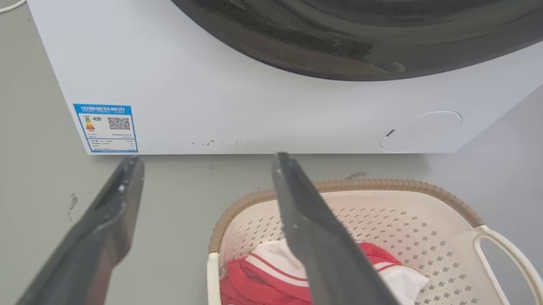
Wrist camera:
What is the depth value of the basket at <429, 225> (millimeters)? Roughly 434 millimeters.
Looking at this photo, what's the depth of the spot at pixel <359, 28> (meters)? Roughly 0.310 meters.
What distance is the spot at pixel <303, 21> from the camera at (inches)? Roughly 11.4 inches.
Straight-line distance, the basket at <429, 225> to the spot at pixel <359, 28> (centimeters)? Roughly 26.3 centimeters.
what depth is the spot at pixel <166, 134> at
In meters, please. Roughly 0.449 meters.
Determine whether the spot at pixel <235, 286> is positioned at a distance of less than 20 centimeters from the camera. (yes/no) No.
